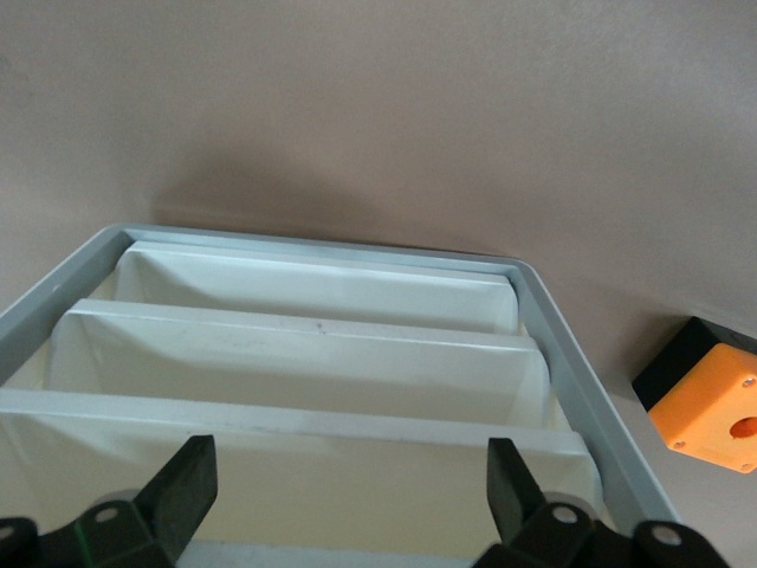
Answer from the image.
the top drawer located at column 297, row 457 lateral displacement from the jaws (mm) = left 25
the top drawer located at column 297, row 457 axial distance ahead of gripper (mm) = 26
